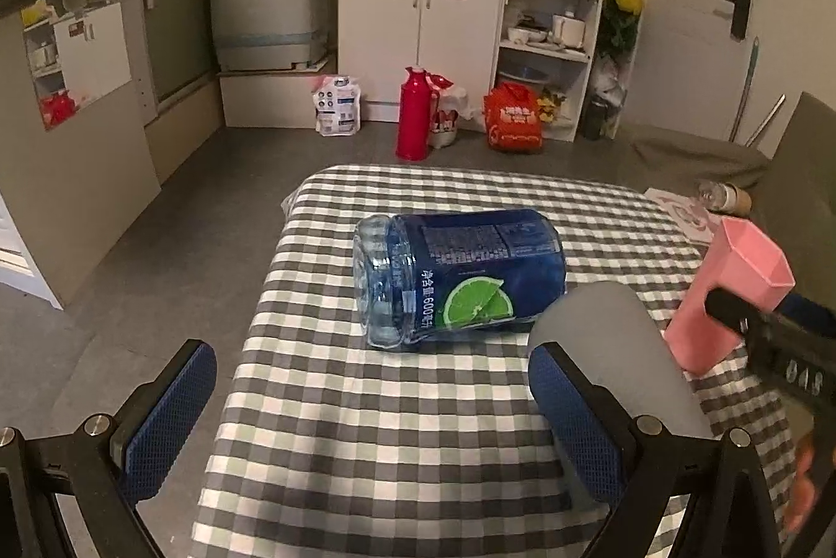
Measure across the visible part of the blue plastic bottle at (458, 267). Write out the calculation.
Real size ≈ 6.0 cm
Edge pixels: (456, 213), (462, 329)
Size in the image = √((462 - 456)² + (329 - 213)²) = 116 px
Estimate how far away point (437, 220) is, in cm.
19.6
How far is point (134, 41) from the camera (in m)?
1.005
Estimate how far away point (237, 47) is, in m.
1.493
